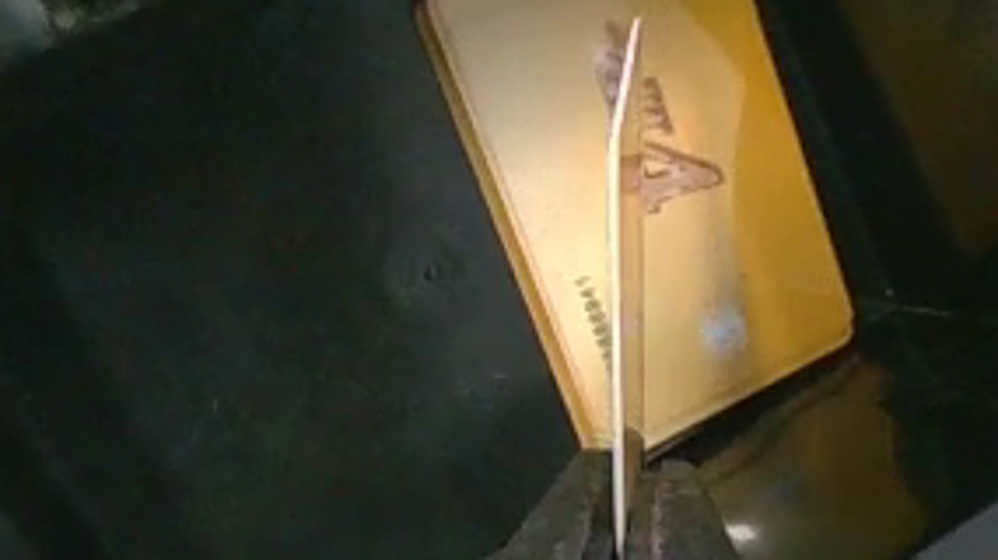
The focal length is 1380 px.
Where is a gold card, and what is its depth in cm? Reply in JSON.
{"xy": [527, 22], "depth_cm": 22.6}
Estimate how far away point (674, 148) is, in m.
0.238
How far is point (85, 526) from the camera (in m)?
0.208
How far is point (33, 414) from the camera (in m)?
0.204
